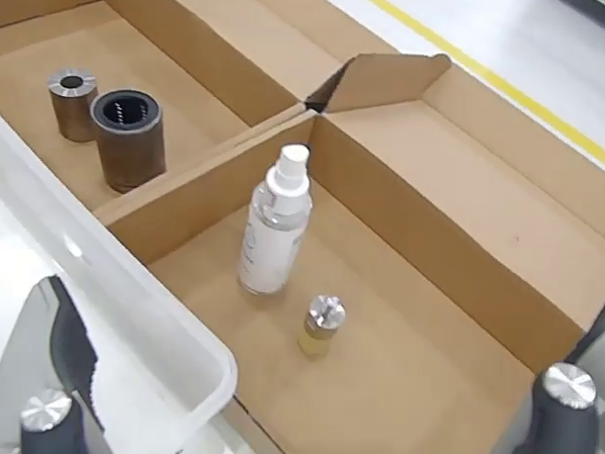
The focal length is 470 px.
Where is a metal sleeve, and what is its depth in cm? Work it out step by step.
Pixel: (72, 104)
Edge pixels: (72, 69), (72, 141)
Apparent span = 141 − 69 = 72 px
Physical span ≈ 6.0 cm
Distance = focal length × physical span ÷ apparent span = 470 × 6.0 ÷ 72 = 39.2 cm
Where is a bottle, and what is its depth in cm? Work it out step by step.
Pixel: (275, 228)
Edge pixels: (248, 212), (307, 225)
Apparent span = √((307 − 248)² + (225 − 212)²) = 60 px
Physical span ≈ 3.9 cm
Distance = focal length × physical span ÷ apparent span = 470 × 3.9 ÷ 60 = 30.6 cm
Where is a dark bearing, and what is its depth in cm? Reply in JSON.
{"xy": [128, 138], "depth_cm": 34.7}
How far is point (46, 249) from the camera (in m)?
0.35
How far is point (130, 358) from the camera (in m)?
0.32
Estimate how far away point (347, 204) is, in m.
0.44
